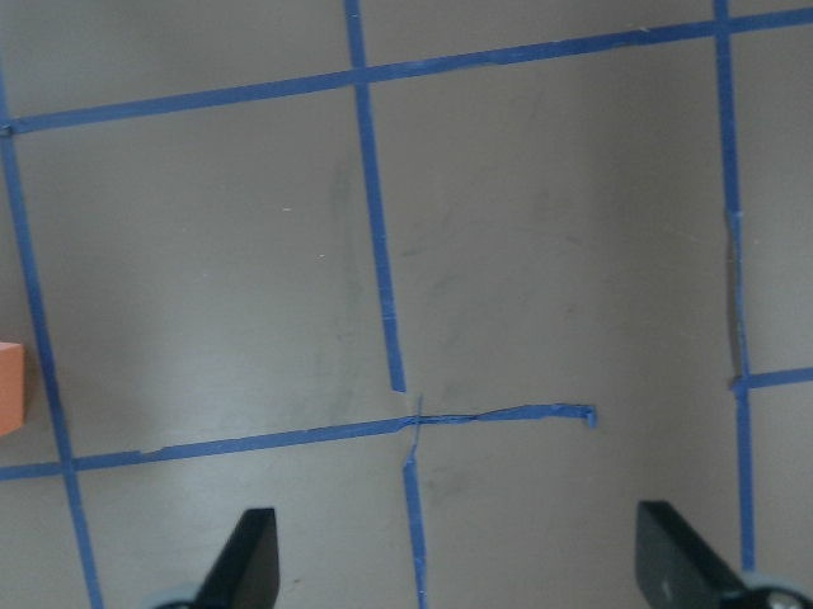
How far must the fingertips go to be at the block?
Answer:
37.9 cm
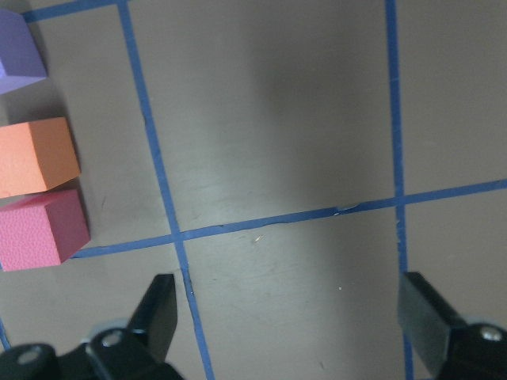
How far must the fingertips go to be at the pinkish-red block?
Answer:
27.7 cm
